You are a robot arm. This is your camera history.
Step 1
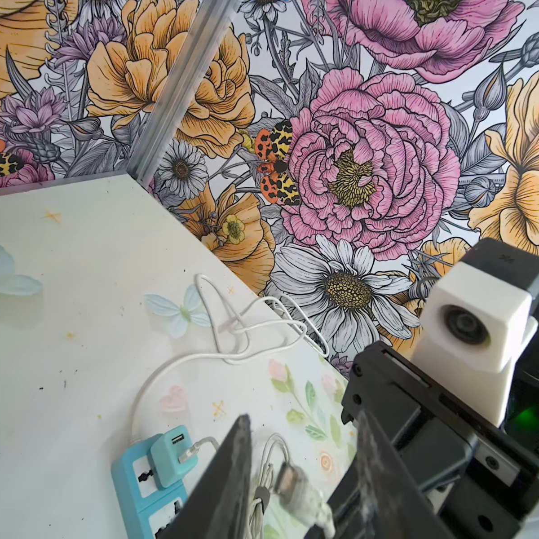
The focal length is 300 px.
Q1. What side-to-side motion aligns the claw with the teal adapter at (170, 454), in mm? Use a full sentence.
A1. The TCP must translate sideways to align with the teal adapter at (170, 454), by 133mm to the left.

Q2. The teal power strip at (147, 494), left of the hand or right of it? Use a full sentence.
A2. With respect to the fingers, the teal power strip at (147, 494) is located on the left.

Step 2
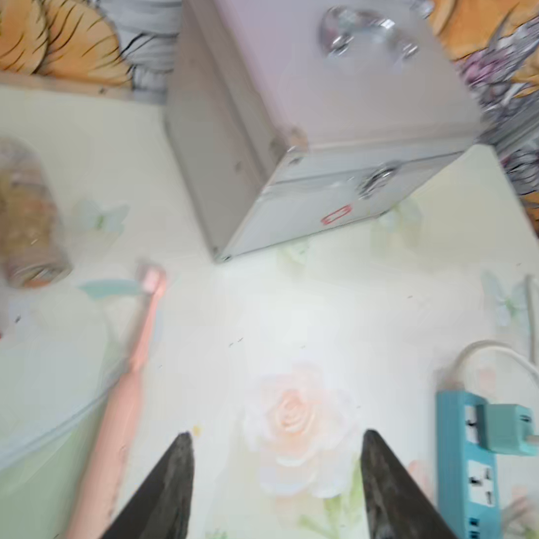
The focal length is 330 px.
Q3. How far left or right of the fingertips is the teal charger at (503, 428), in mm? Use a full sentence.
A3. Measured sideways from the fingers, the position of the teal charger at (503, 428) is 220mm to the right.

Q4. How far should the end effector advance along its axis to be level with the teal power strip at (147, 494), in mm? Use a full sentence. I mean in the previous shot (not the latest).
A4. The forward offset of the teal power strip at (147, 494) from the gripper's fingertips along the tool axis is 109mm.

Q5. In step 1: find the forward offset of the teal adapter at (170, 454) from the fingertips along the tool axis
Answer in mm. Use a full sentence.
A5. Along where the gripper points, the separation between its tips and the teal adapter at (170, 454) is 121mm.

